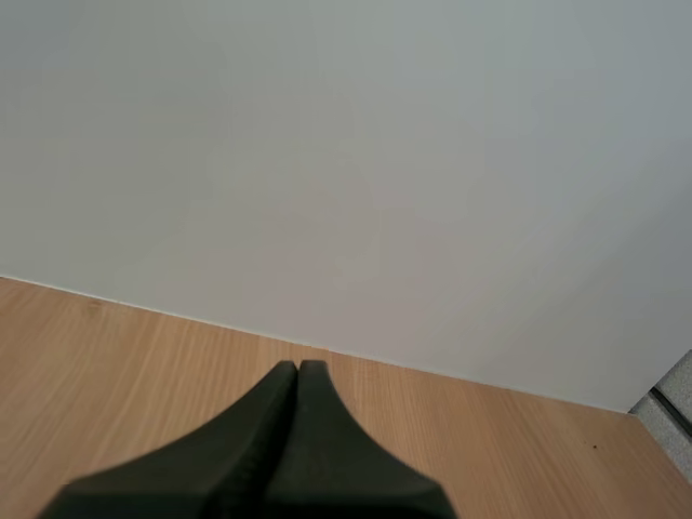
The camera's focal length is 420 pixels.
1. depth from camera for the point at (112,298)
about 33.6 centimetres
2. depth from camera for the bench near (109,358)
about 29.2 centimetres
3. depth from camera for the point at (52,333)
about 29.2 centimetres
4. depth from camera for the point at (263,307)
about 35.1 centimetres
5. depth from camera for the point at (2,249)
about 30.7 centimetres
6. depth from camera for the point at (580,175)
about 30.9 centimetres
